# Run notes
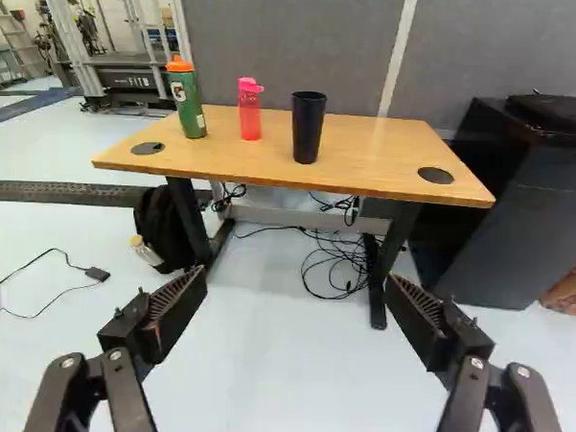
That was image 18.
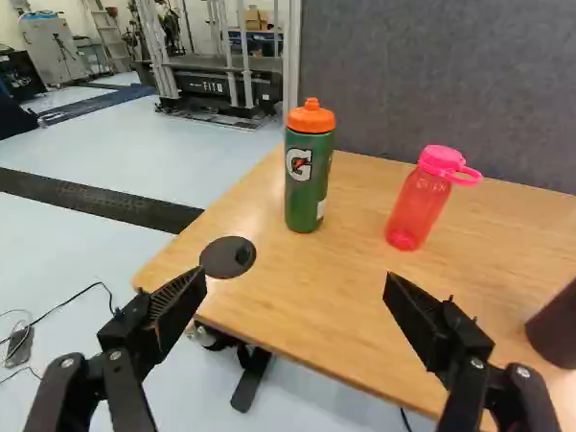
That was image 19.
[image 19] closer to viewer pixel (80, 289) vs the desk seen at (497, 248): The desk seen at (497, 248)
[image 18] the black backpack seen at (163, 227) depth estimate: 109 cm
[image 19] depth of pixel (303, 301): 33 cm
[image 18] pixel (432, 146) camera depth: 78 cm
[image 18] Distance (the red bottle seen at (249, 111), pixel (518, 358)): 144 cm
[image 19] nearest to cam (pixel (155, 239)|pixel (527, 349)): Pixel (527, 349)
